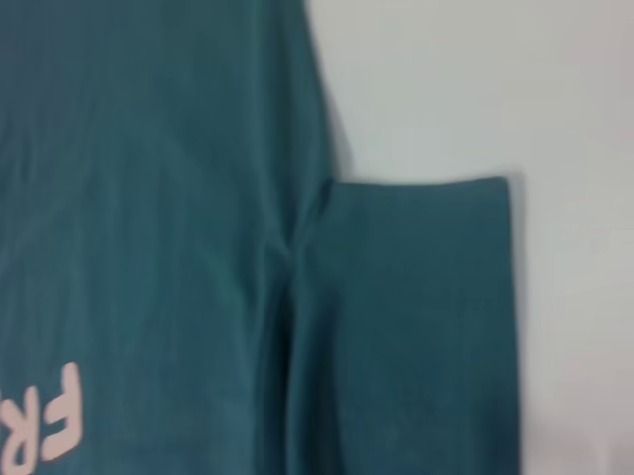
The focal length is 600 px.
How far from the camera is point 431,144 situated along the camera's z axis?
0.254 meters

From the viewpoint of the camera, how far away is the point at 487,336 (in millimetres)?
221

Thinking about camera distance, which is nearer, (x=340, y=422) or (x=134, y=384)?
(x=340, y=422)

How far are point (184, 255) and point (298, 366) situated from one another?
94 millimetres

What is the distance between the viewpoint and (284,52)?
0.310 metres

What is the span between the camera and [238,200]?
301 mm

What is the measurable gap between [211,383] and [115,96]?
0.674 feet

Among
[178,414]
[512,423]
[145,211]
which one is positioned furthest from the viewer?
[145,211]

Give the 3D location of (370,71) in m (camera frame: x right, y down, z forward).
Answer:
(0.022, -0.079, 0.281)

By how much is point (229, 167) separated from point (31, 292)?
16.3cm

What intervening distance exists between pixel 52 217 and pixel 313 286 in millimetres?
210

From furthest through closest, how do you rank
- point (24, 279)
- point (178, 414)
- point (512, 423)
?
point (24, 279), point (178, 414), point (512, 423)

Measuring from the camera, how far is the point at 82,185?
0.376m

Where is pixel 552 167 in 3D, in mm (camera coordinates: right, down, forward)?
(85, -27, 225)

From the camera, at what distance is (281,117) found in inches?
11.81

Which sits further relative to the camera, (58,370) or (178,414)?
(58,370)

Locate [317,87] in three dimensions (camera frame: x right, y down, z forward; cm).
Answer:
(-0.3, -7.5, 29.6)

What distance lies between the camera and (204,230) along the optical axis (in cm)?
30.8

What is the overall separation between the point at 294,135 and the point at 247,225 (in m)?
0.050

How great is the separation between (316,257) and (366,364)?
0.053 meters

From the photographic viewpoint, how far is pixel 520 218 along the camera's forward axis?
0.227 m

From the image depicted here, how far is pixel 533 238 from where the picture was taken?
222 mm

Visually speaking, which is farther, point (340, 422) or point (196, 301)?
point (196, 301)
